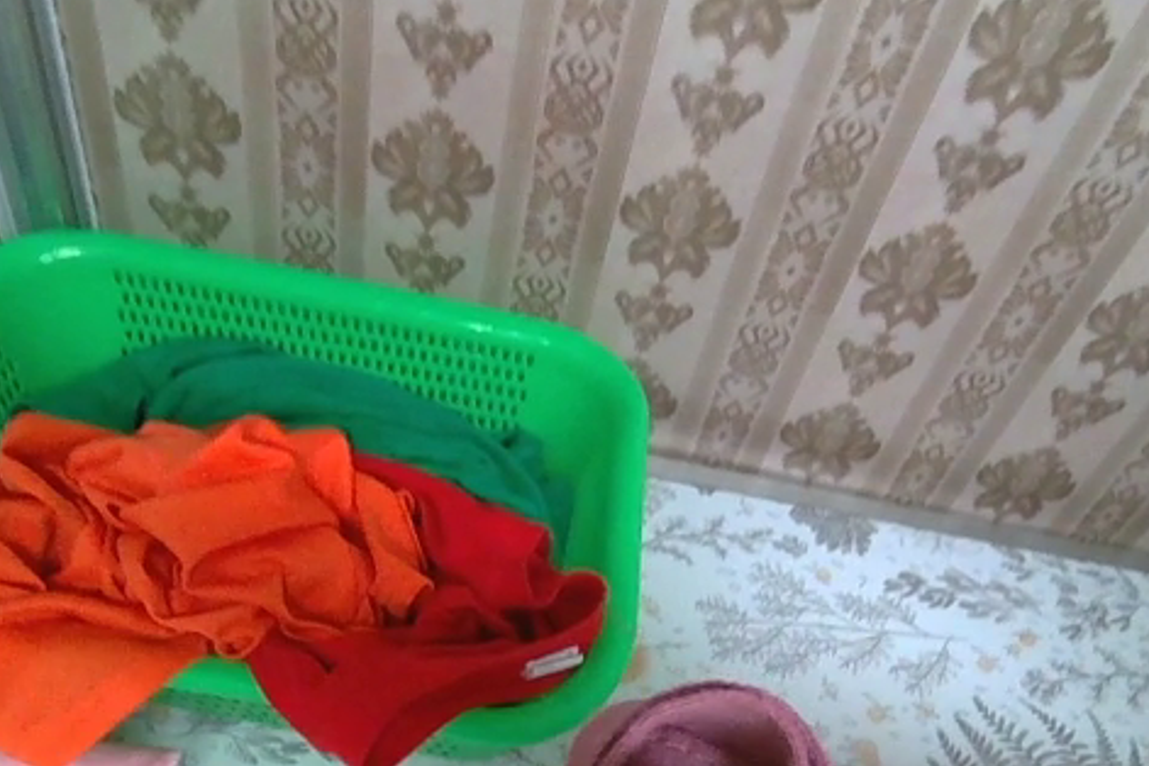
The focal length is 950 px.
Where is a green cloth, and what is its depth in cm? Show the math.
Position in the image: (186, 381)
Opposite edges: (105, 367), (566, 483)
Size in pixels = √((566 - 105)² + (483 - 367)²) = 475 px
Actual size ≈ 28.0 cm
Distance from the camera = focal length · actual size / size in pixels = 950 · 28.0 / 475 = 56.0 cm
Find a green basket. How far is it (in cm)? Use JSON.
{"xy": [40, 308], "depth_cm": 52.7}
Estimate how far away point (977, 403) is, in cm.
60.9
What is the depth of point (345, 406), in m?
0.540
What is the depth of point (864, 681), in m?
0.543
